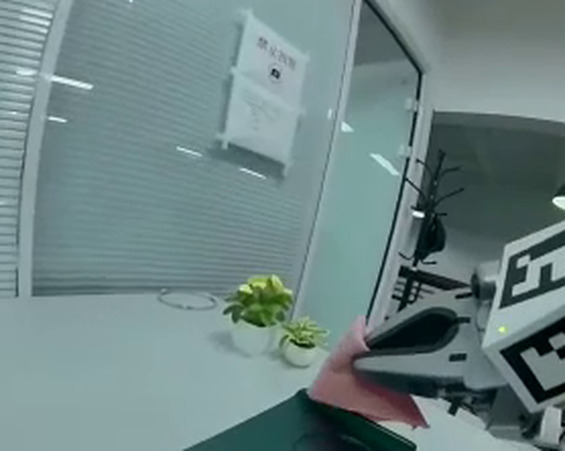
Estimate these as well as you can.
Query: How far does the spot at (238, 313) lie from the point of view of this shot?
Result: Estimated at 0.529 m.
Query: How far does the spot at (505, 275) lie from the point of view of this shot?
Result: Estimated at 0.179 m.
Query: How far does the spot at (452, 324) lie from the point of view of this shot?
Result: Estimated at 0.221 m.
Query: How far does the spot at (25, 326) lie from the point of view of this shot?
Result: Estimated at 0.416 m.
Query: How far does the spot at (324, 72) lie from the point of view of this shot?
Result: Estimated at 1.301 m.
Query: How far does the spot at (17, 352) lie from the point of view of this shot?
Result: Estimated at 0.325 m.
